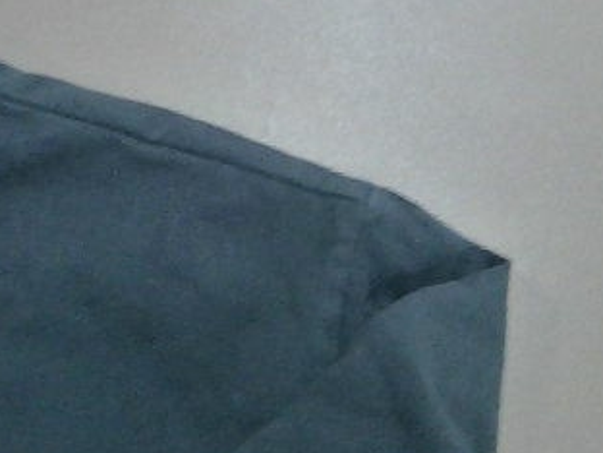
camera to point (6, 330) distance pls
Use cm. A rough figure will do. Write numbers in words.
Answer: twenty-six centimetres
I want to know how far point (319, 244) is from the camera. Use cm. A rough figure will do. Write numbers in words.
Answer: twenty-eight centimetres
How far into the scene is point (120, 211), counting from the camera? Use cm. A rough figure will do. Write numbers in words.
Answer: twenty-eight centimetres
Could you estimate how far point (335, 283) is from the camera? Use cm. A rough figure will do. Write numbers in words.
Answer: twenty-eight centimetres
Point (399, 33): how much farther than point (431, 322)? Use cm. A rough figure will do. Write numbers in words.
Answer: five centimetres
Work out how far point (6, 330) is from point (433, 444). Use cm. A rough figure will do. Write numbers in words.
Answer: thirteen centimetres
what is distance of point (433, 444) to the camera
Use cm. A rough figure will do. Write numbers in words.
Answer: twenty-six centimetres
